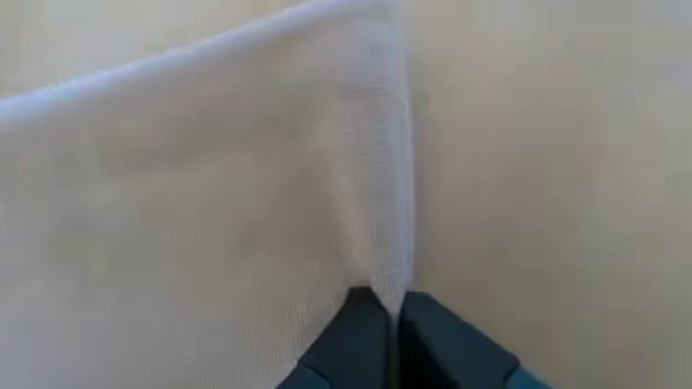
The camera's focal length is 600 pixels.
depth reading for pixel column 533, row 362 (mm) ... 102
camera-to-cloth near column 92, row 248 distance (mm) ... 120
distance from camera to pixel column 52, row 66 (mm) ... 126
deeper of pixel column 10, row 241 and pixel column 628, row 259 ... pixel column 10, row 241
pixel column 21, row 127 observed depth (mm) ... 121
